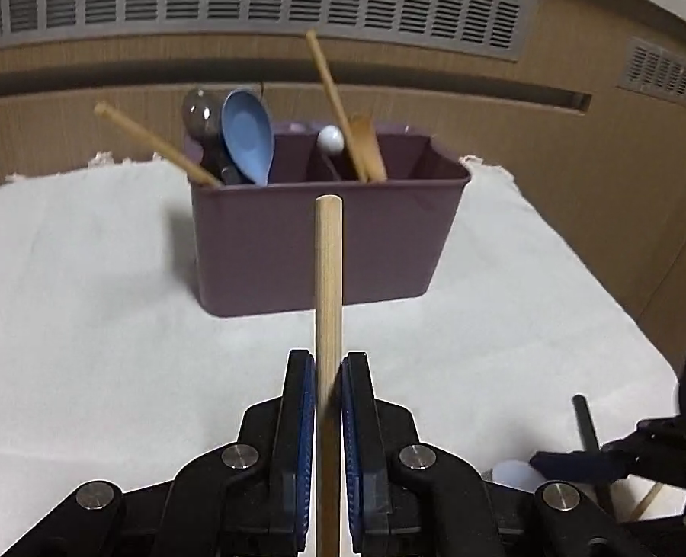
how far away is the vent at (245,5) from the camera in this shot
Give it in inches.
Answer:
14.2 inches.
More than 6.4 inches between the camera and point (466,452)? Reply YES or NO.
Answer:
YES.
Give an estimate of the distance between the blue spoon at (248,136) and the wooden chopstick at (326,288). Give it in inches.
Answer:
8.8 inches.
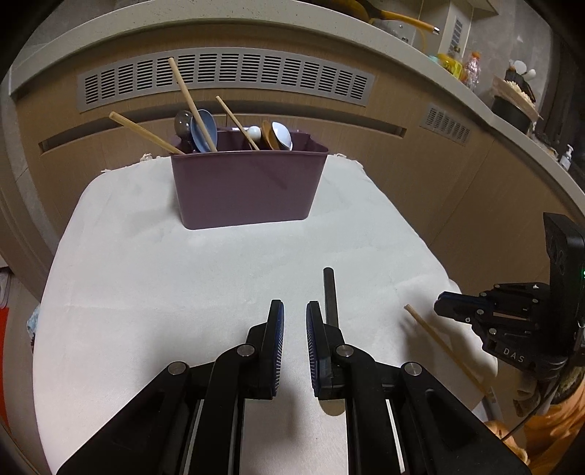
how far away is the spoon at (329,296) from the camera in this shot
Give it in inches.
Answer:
9.6 inches.
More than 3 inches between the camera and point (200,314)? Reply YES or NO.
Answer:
YES.
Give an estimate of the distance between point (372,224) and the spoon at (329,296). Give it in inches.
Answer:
6.6 inches.
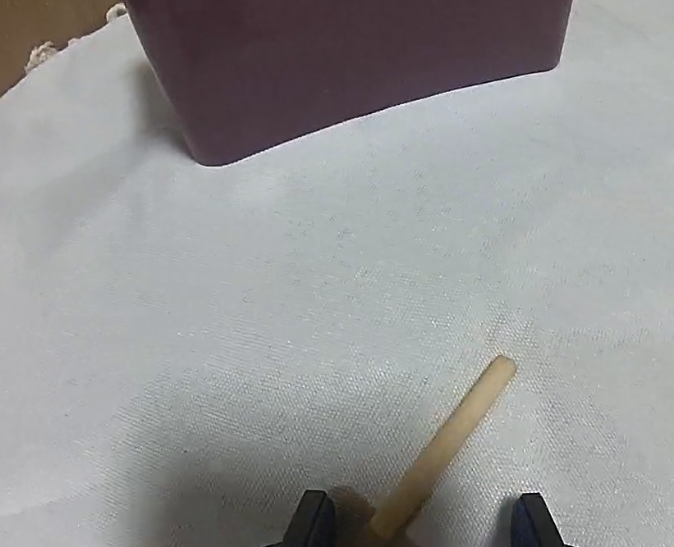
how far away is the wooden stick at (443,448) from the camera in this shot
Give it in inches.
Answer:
4.8 inches.
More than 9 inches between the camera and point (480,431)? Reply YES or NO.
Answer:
NO.
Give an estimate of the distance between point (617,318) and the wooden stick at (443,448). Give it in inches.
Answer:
2.7 inches.
